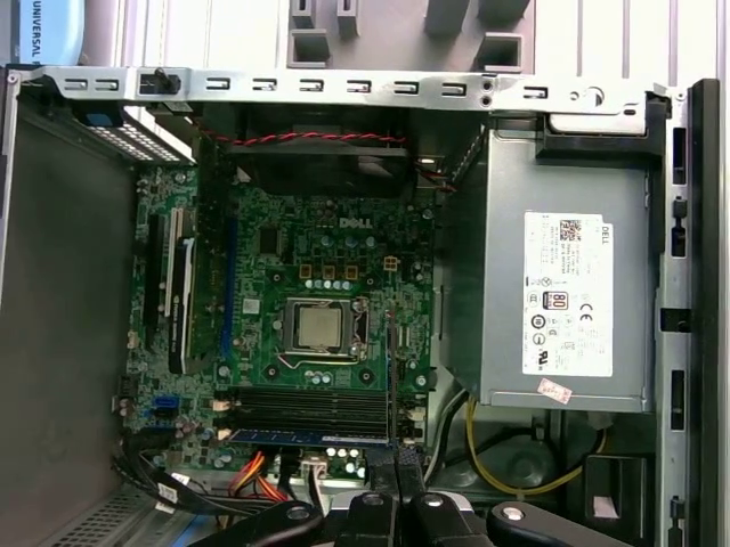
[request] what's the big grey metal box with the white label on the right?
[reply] it's a dell power supply.
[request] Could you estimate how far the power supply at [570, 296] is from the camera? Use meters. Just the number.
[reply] 0.215
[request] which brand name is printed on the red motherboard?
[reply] dell, but the board is green
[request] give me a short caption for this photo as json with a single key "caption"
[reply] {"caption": "a gripper reaching into an open dell desktop computer"}
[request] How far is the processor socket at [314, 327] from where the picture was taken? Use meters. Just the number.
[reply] 0.354
